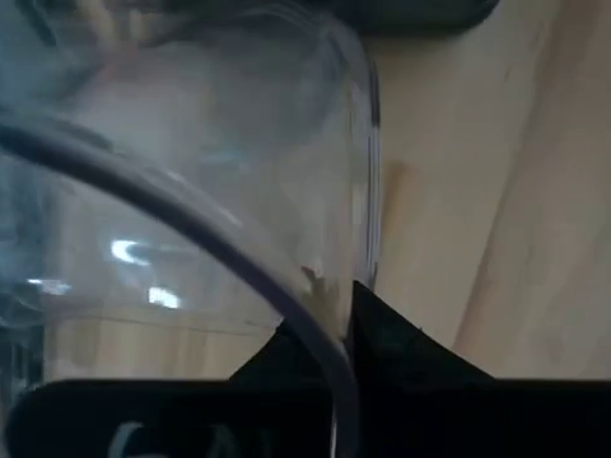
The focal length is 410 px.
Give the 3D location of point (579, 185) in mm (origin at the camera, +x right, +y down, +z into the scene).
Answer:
(186, -30, 279)

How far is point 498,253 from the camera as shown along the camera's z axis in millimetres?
300

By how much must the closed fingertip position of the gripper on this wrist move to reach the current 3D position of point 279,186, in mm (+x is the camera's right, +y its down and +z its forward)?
(-29, -52, 200)

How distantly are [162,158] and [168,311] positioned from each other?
0.452ft

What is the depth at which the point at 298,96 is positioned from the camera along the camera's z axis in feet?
0.971

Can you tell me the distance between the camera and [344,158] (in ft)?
0.985

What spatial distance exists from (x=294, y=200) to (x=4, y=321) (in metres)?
0.301

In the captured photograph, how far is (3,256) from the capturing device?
364 mm

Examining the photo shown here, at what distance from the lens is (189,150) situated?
316 mm

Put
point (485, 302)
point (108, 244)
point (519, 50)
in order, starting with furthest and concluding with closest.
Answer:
point (108, 244), point (485, 302), point (519, 50)

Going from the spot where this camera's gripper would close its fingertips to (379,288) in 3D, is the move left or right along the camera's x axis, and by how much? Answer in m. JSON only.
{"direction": "right", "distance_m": 0.049}

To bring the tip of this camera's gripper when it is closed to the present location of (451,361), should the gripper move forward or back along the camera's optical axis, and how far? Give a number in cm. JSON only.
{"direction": "back", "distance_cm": 4.4}

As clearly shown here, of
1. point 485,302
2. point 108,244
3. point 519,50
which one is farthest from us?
point 108,244

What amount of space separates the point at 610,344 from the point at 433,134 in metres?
0.198

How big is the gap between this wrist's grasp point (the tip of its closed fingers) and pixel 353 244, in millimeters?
203

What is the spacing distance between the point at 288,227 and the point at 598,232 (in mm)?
217

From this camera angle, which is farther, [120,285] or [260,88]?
[120,285]

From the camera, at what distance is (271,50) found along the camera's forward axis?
29.2cm

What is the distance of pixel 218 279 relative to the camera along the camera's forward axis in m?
0.349

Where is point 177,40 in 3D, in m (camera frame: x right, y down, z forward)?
(-0.094, -0.138, 0.300)

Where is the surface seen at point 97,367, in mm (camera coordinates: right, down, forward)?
(-201, 133, 392)

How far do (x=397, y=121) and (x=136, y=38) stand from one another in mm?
202

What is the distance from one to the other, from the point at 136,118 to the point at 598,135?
32.8 centimetres

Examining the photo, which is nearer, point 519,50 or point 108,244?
point 519,50

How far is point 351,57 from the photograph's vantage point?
29.1 centimetres

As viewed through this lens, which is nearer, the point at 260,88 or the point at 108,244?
the point at 260,88

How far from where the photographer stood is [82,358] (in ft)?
1.284
